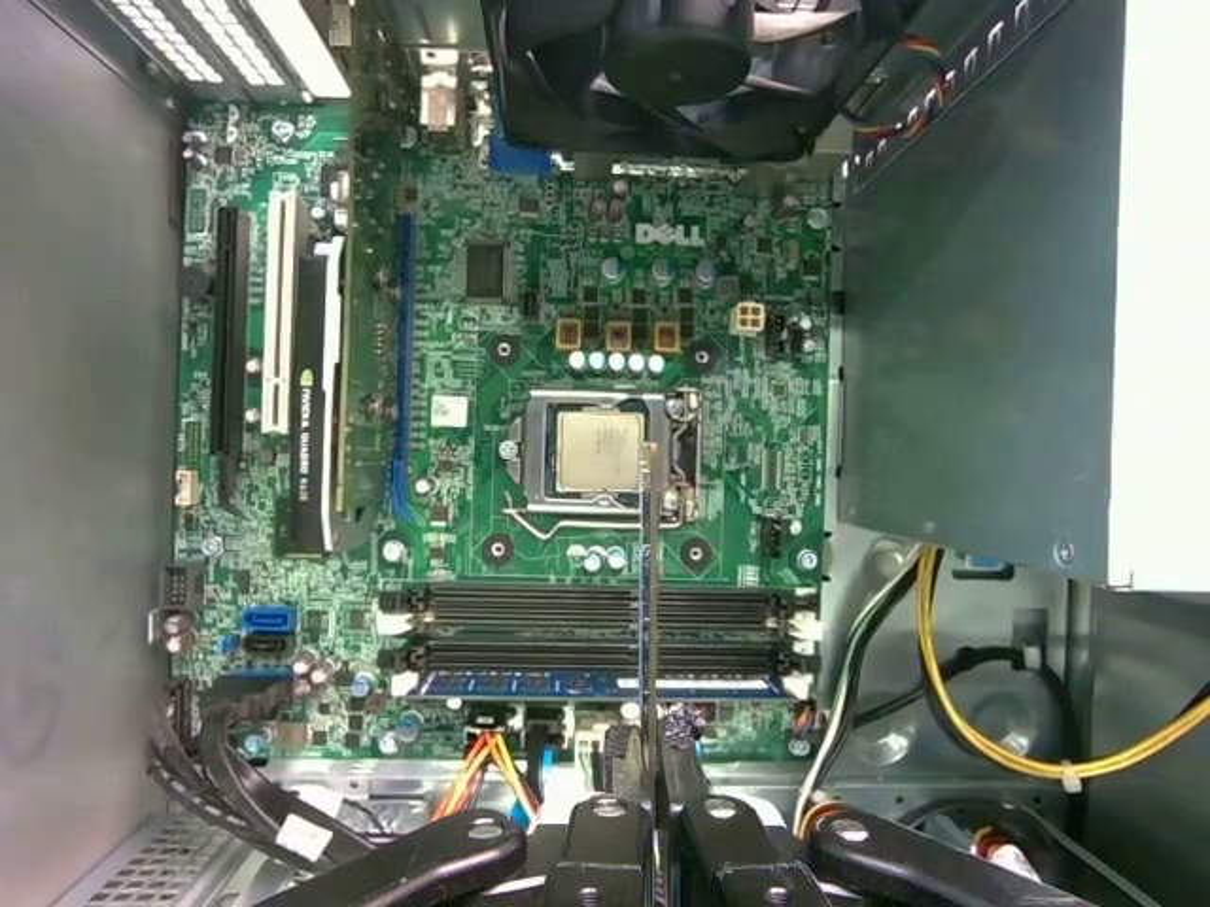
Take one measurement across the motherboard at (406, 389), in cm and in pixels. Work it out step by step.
True size ~ 24.2 cm
Opposite edges: (180, 379), (822, 408)
Size in pixels = sqrt((822 - 180)**2 + (408 - 379)**2) = 643 px
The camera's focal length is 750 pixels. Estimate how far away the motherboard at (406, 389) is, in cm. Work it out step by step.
Distance = focal length * true size / size in pixels = 750 * 24.2 / 643 = 28.2 cm
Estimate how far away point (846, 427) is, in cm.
29.5
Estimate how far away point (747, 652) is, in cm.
28.3
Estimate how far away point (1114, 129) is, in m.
0.151
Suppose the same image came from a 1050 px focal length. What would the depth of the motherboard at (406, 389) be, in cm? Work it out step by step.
Distance = focal length * true size / size in pixels = 1050 * 24.2 / 643 = 39.5 cm
